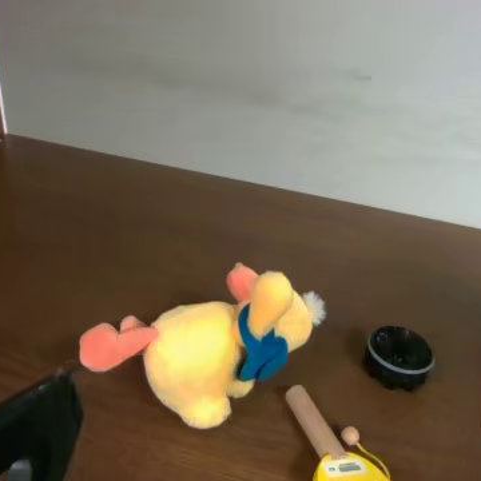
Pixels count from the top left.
> If a printed copy of the photo were rotated by 180 degrees twice, where would the wooden handle be, right or left?
right
> After a 180-degree roll of the camera about its lens axis, is the wooden handle pictured to the right or left of the black round cap seen at <400, 357>?
right
> Suppose the image is mirrored across its vertical midline. Is the black round cap seen at <400, 357> then left or right of centre?
left
> Does a band rising from the image's bottom edge touch the wooden handle before it touches the black round cap seen at <400, 357>?
yes
> To drag a selection box from the center of the black round cap seen at <400, 357> to the center of the wooden handle in top-origin pixel coordinates, would the y displacement be negative or positive?
positive
